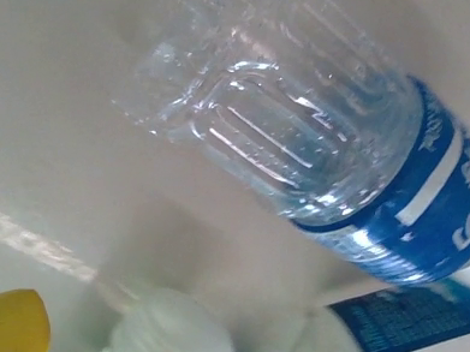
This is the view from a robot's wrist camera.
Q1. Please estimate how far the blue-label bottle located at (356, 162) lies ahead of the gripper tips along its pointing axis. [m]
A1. 0.059 m

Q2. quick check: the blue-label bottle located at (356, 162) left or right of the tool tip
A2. Right

